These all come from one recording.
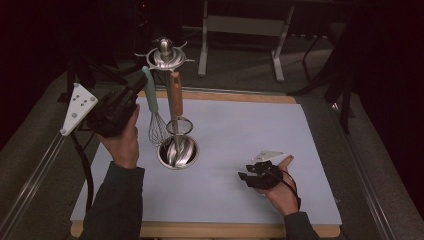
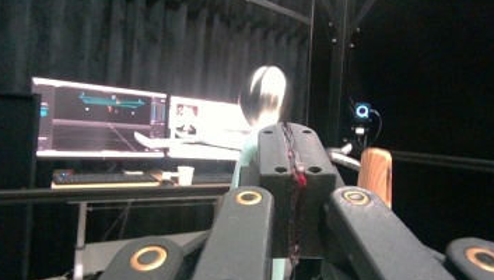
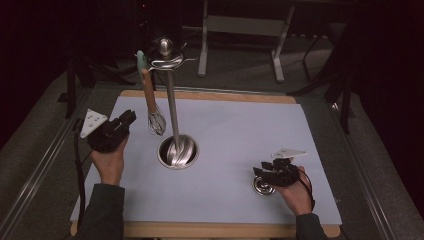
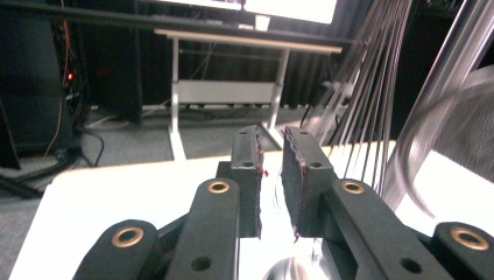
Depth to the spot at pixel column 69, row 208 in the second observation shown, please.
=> 1.83 m
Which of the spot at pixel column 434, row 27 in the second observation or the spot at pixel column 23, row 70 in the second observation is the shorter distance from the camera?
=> the spot at pixel column 434, row 27 in the second observation
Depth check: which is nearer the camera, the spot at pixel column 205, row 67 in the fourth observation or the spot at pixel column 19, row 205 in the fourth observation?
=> the spot at pixel column 19, row 205 in the fourth observation
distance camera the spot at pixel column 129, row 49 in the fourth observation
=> 1.42 m
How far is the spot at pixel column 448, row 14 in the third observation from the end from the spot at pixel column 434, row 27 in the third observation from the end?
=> 0.06 m
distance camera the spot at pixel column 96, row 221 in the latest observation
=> 0.31 m
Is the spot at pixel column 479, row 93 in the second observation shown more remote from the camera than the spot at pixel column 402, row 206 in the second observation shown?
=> no
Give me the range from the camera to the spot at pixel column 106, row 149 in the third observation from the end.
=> 1.50 m
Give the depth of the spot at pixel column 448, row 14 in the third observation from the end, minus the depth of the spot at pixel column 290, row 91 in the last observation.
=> -1.07 m
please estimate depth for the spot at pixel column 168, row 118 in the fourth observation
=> 2.03 m
